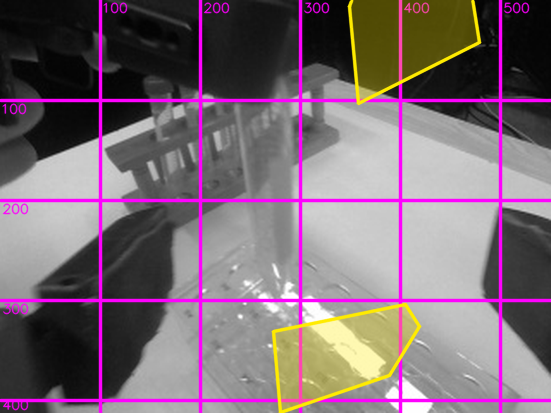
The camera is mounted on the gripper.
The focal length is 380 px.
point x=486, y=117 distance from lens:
1613 mm
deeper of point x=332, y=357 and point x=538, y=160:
point x=538, y=160
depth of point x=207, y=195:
367 mm
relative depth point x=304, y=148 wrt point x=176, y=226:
61 mm
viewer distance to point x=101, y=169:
453 mm
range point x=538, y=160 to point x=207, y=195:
364 mm
